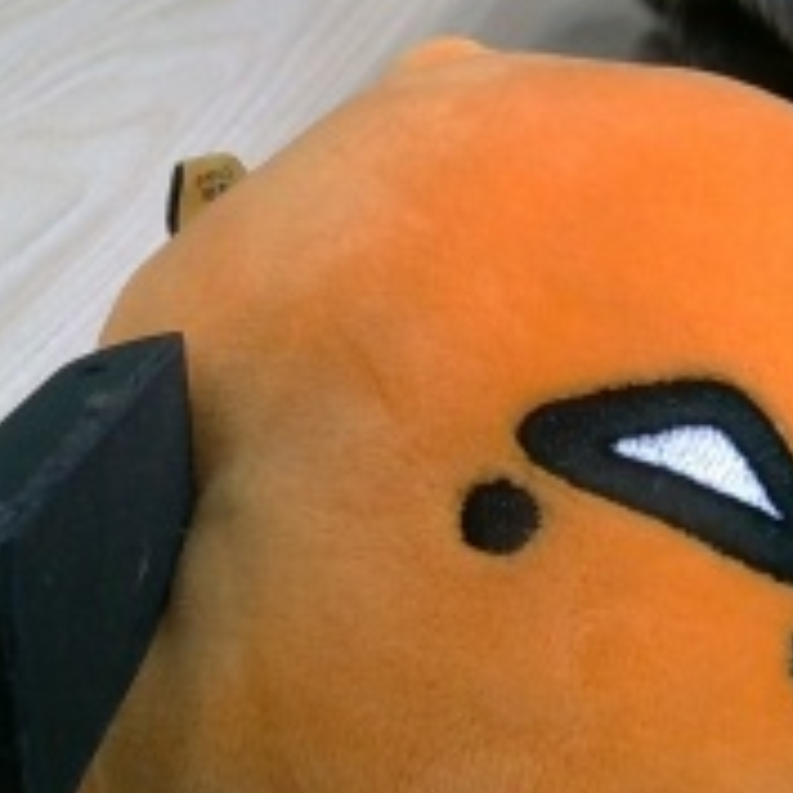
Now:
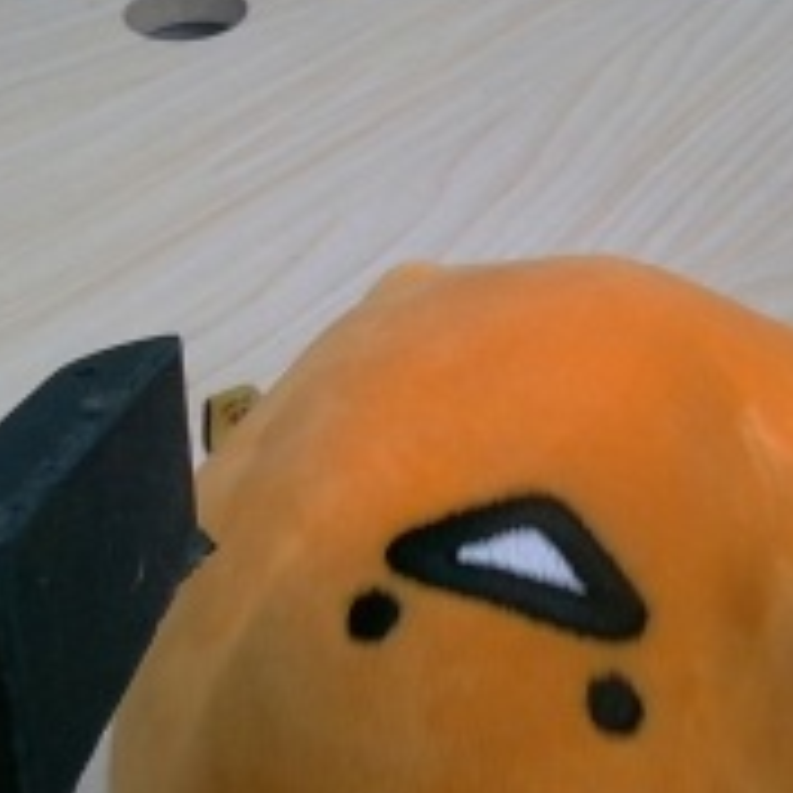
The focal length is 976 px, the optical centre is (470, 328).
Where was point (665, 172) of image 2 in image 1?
out of view
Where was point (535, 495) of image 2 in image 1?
moved
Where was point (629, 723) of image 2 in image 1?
moved
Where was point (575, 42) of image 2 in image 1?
out of view
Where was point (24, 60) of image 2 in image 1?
out of view
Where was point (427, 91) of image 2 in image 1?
out of view
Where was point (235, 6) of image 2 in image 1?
out of view
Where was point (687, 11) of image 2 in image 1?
out of view
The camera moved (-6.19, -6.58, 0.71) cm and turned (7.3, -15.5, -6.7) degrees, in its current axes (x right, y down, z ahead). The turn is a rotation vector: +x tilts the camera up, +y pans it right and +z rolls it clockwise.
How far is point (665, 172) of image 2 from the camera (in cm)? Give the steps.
Same point in image 1: out of view, so can't triangulate
Depth by eye ~ 33.2 cm
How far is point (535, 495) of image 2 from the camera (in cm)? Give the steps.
Same point in image 1: it moved, so can't triangulate
Depth by eye ~ 11.4 cm
